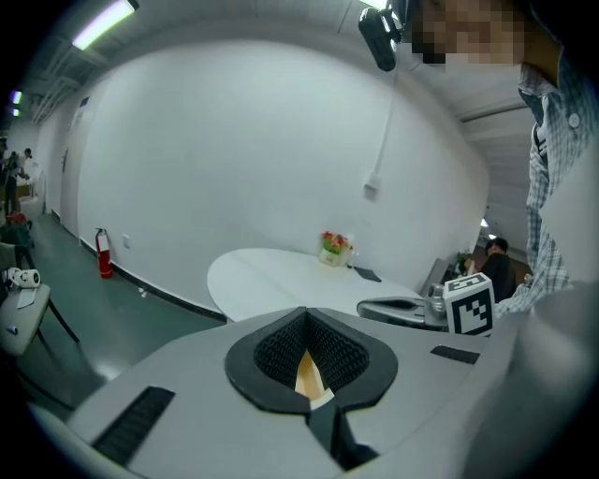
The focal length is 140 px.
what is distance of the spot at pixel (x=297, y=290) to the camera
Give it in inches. 19.1 inches
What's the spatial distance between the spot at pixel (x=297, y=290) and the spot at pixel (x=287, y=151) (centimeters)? 73.0 centimeters
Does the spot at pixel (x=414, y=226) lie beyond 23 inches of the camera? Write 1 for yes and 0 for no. 1
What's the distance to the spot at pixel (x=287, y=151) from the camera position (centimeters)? 72.7 centimeters
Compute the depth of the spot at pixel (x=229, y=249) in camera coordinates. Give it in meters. 0.829 meters
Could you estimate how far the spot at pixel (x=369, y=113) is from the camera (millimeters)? 703 millimeters
